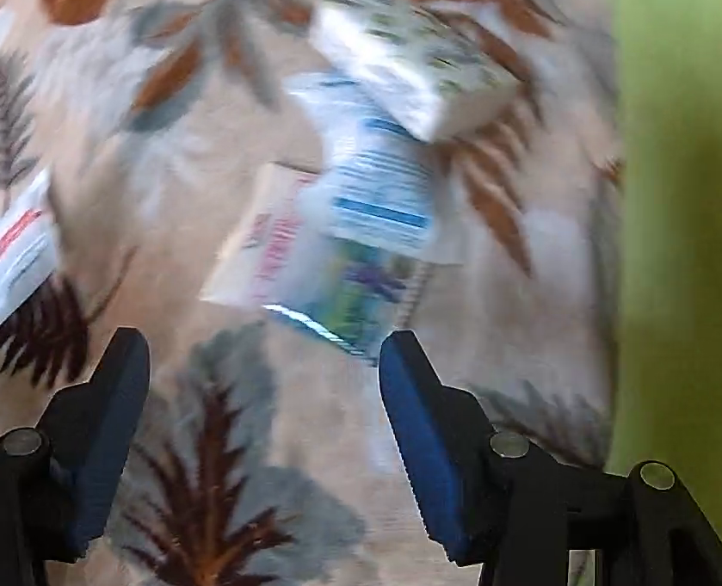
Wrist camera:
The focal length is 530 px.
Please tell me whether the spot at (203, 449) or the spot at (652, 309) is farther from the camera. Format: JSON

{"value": "spot at (203, 449)"}

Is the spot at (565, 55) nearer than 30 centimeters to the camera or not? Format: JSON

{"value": true}

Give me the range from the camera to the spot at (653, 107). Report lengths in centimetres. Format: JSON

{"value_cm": 12.5}

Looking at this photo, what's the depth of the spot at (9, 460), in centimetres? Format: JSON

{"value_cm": 6.7}

